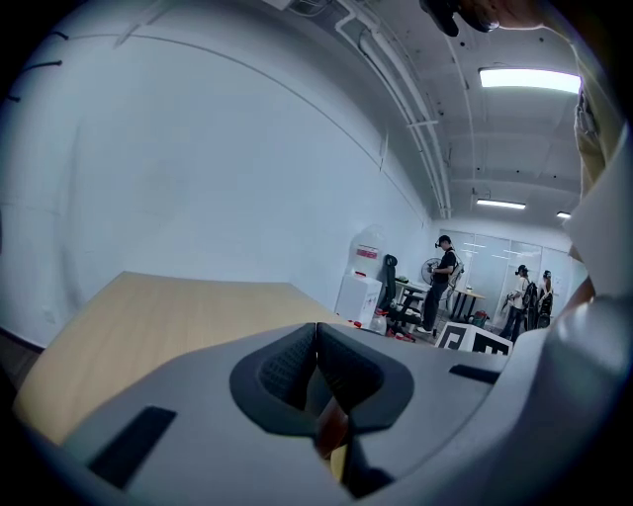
### Which object lies further away from the lens, the spot at [375, 141] or the spot at [411, 251]?
spot at [411, 251]

### Would you say the spot at [397, 212] lies more than 5 ft from where the camera is?
Yes.

### Camera distance of the spot at [360, 238]? Give it in feet. Roughly is fine. Digits only.
6

### depth from camera for the spot at [293, 117]
Give it in feet. Roughly is fine. Digits only.
3

### Now find how far the spot at [397, 212] is from the spot at [431, 131]. Give it in feet. Roughly is fine. Digits only.
5

### Guess how far the spot at [432, 216] is from the lens. Give it in feet. Roughly is fine. Digits only.
16

### Find the distance between the spot at [431, 131] and the camera. Give it in feet. Roughly is fine. Digits only.
5

### Distance from the spot at [375, 141] to the spot at [411, 251]? Give it in feet. Roughly is fine. Digits only.
9

